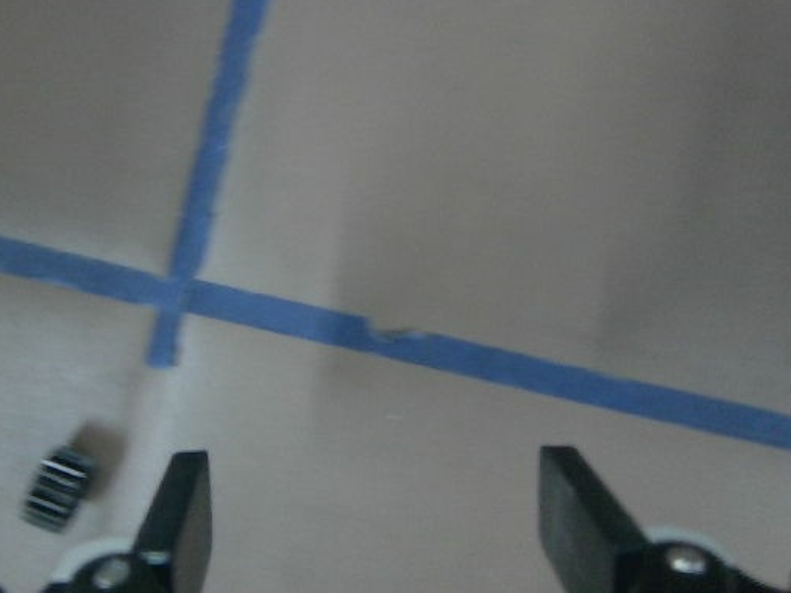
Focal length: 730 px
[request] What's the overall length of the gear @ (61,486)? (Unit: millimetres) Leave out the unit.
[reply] 25
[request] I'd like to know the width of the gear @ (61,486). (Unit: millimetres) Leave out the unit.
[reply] 14
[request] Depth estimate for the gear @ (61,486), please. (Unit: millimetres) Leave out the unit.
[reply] 208
